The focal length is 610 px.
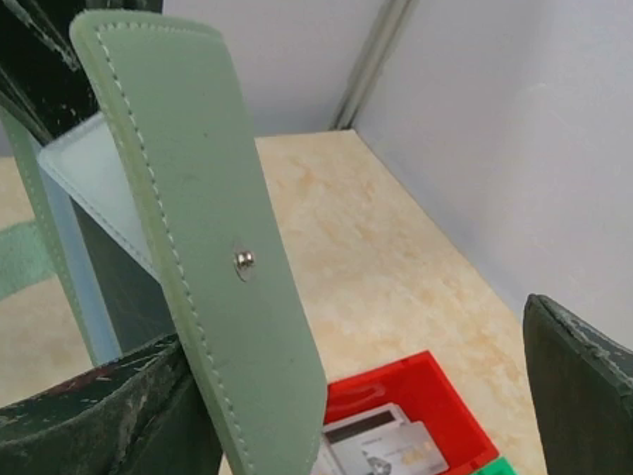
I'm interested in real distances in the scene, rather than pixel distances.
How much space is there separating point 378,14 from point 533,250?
42.0cm

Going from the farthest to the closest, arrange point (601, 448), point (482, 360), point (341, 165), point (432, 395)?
point (341, 165), point (482, 360), point (432, 395), point (601, 448)

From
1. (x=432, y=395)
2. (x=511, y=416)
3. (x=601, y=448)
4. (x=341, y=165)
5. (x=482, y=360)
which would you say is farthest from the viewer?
(x=341, y=165)

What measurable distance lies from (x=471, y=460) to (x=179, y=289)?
0.478m

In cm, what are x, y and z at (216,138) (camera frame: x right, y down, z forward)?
(-2.1, -2.1, 13.3)

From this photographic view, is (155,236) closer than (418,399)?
Yes

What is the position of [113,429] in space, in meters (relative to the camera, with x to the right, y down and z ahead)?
(-0.026, 0.025, 0.085)

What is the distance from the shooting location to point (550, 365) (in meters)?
0.120

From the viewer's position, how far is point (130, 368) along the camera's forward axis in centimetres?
10.1

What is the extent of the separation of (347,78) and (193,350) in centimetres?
90.9

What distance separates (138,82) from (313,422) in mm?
88

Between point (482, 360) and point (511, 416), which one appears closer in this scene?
point (511, 416)

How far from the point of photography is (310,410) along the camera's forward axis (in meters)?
0.150

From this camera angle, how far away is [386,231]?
0.838 meters

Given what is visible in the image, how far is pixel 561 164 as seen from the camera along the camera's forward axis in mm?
737

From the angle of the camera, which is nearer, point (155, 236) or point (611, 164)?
point (155, 236)

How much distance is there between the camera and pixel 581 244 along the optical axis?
0.732 m

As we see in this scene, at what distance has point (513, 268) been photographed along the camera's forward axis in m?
0.818

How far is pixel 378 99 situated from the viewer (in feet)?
3.196

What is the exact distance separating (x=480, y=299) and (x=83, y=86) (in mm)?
703

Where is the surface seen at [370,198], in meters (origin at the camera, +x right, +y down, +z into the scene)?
(0.080, -0.057, 0.881)

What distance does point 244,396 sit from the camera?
0.120 m

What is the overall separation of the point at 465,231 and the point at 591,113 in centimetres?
25.4
